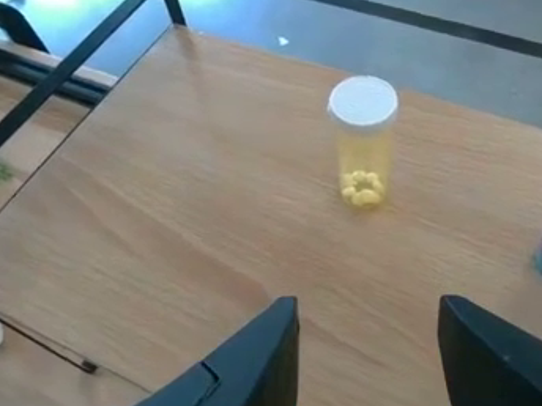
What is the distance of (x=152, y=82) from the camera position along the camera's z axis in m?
0.310

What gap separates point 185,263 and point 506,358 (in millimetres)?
183

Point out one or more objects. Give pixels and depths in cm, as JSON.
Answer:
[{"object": "yellow bottle", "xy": [363, 143], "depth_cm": 20.0}]

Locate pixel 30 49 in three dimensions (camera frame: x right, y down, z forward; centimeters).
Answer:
(-25.1, -16.1, 57.5)

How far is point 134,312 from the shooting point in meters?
0.228

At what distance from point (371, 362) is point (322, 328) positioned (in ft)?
0.082

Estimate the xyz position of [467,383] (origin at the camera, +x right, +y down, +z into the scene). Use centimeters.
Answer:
(3.4, 3.2, 8.5)

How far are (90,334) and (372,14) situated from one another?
74.98 inches

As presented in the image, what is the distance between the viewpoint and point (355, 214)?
239 mm

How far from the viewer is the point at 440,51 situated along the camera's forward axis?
175.2cm

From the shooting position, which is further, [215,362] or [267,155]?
[267,155]

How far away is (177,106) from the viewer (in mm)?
297

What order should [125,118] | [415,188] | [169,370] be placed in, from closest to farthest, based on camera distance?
[169,370], [415,188], [125,118]

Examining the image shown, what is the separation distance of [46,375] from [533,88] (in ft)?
5.458

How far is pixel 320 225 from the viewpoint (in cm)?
23.8

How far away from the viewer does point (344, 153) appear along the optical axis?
0.215m

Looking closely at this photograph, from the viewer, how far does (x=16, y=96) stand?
0.542 meters

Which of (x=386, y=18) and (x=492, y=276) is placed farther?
(x=386, y=18)
